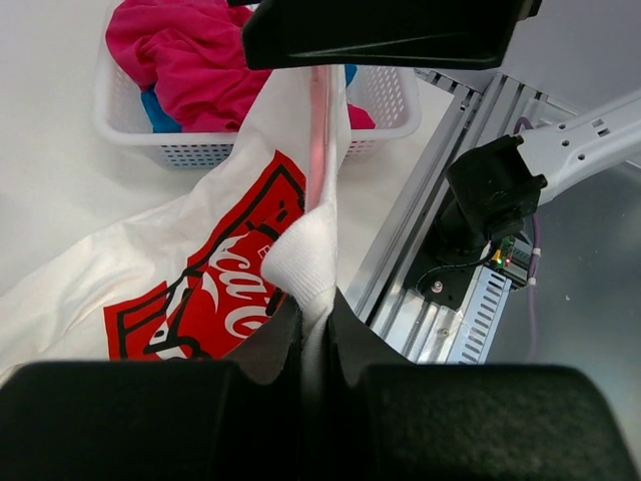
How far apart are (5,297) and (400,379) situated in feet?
1.601

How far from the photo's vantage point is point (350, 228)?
485 millimetres

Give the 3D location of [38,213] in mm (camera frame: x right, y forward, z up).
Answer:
(-330, 450, 35)

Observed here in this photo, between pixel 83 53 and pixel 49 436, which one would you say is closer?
pixel 49 436

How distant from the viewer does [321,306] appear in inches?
4.43

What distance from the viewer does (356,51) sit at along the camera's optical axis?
0.121m

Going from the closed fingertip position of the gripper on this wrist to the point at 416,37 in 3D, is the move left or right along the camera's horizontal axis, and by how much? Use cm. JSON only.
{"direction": "right", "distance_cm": 3.2}

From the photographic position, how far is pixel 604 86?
568 millimetres

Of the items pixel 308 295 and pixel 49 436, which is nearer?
pixel 49 436

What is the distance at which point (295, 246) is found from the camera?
0.119m

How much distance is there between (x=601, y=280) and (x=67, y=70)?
2.520 ft

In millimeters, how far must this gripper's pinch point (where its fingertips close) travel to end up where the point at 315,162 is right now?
52

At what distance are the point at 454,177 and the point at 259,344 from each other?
0.349m

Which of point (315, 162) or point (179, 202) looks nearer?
point (315, 162)

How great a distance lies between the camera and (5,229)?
0.438m

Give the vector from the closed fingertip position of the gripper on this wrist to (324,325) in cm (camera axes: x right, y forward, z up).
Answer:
(0.2, -3.9, -0.4)

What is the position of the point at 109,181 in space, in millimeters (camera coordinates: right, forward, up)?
(-261, 476, 76)

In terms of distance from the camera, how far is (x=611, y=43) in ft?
1.714

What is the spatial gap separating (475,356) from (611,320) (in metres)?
0.187

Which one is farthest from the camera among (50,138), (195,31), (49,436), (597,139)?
(50,138)

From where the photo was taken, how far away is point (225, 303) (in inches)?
14.79

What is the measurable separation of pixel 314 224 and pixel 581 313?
0.477m

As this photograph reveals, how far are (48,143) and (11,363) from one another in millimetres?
272

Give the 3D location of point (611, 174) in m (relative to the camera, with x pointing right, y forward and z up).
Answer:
(0.423, 0.564, 0.101)

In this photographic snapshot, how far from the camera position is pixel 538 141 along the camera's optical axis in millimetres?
355

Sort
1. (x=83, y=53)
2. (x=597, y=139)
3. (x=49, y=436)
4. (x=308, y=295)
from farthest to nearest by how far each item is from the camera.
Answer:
(x=83, y=53) > (x=597, y=139) > (x=308, y=295) > (x=49, y=436)

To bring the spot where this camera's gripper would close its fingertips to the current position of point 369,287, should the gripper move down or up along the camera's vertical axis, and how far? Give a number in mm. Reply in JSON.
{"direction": "down", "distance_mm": 31}
